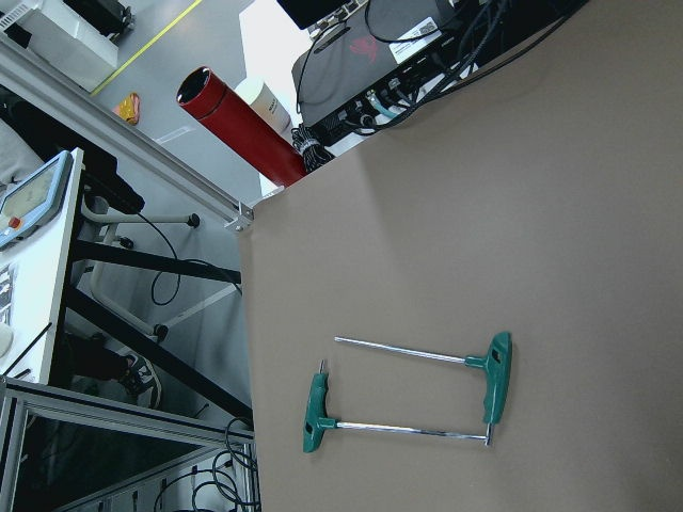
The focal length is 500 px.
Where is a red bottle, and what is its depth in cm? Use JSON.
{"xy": [240, 122], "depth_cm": 69.7}
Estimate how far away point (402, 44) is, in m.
0.736
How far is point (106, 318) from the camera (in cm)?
123.5
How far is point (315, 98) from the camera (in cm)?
79.6
